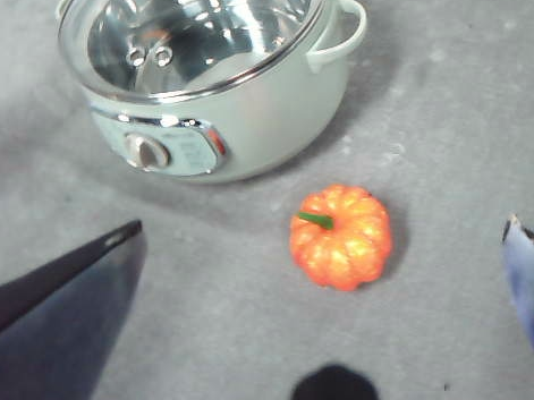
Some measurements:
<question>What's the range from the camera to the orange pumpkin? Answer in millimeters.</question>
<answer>382 mm.</answer>
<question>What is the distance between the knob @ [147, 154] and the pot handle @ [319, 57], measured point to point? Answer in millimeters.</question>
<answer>It comes to 160 mm.</answer>
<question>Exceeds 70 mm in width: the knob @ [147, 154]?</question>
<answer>No.</answer>
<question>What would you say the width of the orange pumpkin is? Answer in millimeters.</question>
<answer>Best guess: 77 mm.</answer>
